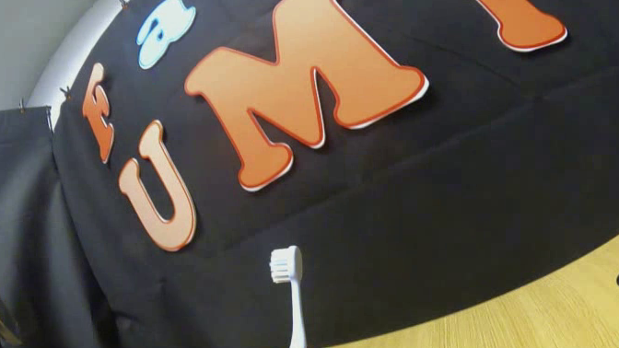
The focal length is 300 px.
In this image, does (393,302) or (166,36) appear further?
(166,36)

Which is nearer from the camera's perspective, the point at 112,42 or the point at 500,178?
the point at 500,178

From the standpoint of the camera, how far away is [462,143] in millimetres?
379

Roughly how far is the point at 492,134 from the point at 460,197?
0.115 meters

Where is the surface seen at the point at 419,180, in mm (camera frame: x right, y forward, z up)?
(160, 413, -6)

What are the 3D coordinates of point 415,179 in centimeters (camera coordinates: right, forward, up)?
(15.5, 41.5, -0.5)

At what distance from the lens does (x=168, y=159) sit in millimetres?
622

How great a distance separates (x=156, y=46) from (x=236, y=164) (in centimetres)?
43.1

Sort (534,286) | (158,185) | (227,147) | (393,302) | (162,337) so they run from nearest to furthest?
(534,286) → (393,302) → (227,147) → (158,185) → (162,337)

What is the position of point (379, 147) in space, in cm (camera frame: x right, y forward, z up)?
(10.3, 43.0, 4.6)

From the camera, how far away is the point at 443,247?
40.8 centimetres

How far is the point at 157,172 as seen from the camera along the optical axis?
647 millimetres

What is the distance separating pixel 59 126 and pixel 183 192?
86.5 centimetres

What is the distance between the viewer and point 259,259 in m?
0.556

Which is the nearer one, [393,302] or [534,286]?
[534,286]

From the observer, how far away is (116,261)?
783 mm

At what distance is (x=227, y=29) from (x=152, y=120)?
30.2cm

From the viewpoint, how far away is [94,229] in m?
0.815

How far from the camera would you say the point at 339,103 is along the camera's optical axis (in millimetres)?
440

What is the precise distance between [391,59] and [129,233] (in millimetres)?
822

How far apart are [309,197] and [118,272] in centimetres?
76.5

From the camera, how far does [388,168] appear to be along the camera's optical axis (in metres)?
0.430

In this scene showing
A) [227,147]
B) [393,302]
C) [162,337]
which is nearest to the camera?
[393,302]
